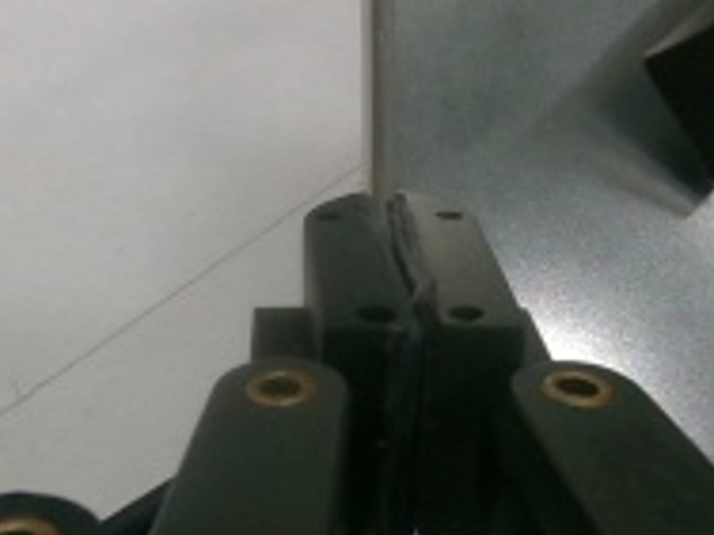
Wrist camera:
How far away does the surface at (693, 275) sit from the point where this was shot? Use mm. It's 140 millimeters away.
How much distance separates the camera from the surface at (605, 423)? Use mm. Roughly 74 millimeters from the viewpoint.
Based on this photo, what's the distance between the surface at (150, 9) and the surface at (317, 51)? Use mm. My estimate is 61 millimeters.
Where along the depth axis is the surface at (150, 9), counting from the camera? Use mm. The surface at (150, 9) sits about 297 millimeters away.
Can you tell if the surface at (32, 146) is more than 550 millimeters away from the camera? no
